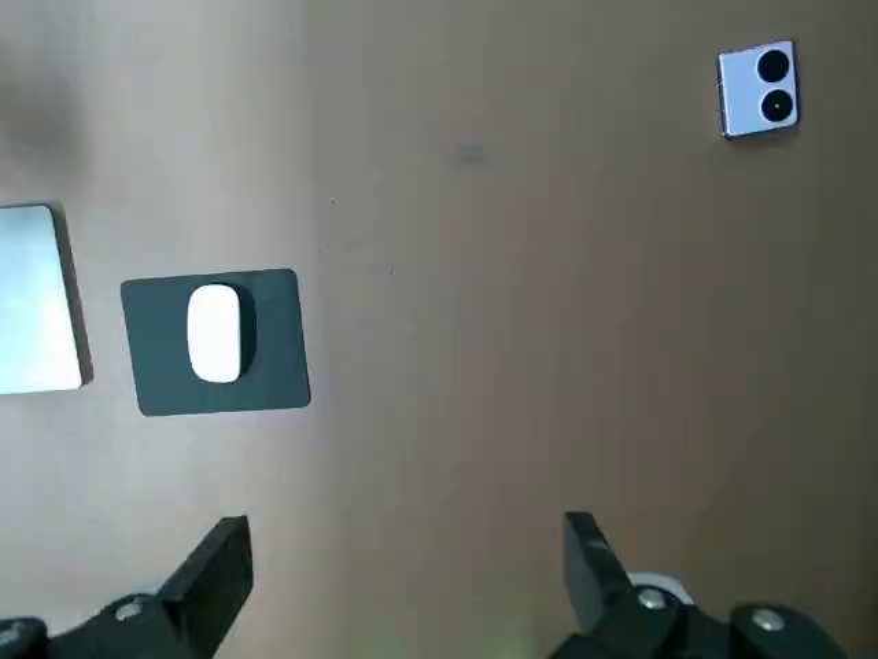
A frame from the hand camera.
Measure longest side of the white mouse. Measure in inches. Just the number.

4.4

